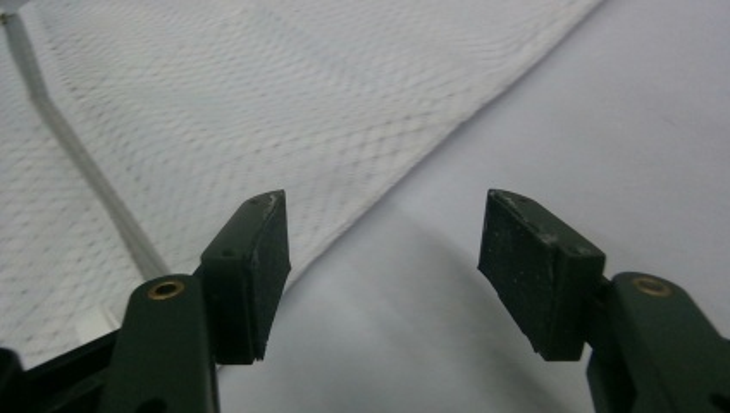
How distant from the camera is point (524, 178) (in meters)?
0.14

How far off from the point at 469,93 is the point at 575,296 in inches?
4.43

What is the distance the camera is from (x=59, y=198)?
0.18 meters

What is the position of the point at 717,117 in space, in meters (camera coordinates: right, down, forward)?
(0.126, -0.031, 0.132)

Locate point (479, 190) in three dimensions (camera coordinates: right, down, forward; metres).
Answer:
(0.043, -0.006, 0.139)

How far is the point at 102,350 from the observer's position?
6.4cm

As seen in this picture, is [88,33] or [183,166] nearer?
[183,166]

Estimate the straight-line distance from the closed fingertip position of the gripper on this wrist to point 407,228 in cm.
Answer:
2.7

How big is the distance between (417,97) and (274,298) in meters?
0.12

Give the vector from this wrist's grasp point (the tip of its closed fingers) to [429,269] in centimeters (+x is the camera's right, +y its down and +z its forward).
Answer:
(1.4, 1.5, 1.7)

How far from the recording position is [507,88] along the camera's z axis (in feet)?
0.52

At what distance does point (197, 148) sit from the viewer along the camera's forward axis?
0.18 meters

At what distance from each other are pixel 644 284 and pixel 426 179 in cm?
8.8

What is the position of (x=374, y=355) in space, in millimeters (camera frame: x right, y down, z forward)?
(3, 48, 119)

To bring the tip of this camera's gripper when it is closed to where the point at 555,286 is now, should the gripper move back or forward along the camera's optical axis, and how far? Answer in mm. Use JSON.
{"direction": "back", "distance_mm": 43}

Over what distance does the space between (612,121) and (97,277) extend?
21.6 cm

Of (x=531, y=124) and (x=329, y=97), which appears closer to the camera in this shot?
(x=531, y=124)

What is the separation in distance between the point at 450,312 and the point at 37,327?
164 mm

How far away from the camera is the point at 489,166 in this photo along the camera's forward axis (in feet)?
0.47

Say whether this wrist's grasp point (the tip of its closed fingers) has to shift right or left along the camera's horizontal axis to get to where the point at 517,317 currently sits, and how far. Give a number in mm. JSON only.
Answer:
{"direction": "right", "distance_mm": 25}

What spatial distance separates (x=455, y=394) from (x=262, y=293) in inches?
2.74

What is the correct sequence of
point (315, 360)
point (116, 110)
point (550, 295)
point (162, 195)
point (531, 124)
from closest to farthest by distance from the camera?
point (550, 295)
point (315, 360)
point (531, 124)
point (162, 195)
point (116, 110)

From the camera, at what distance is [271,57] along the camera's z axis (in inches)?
7.78

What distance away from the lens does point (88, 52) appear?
0.24 metres

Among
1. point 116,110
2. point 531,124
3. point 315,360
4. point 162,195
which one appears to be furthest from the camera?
point 116,110

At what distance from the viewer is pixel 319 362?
122 mm

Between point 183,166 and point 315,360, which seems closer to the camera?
point 315,360
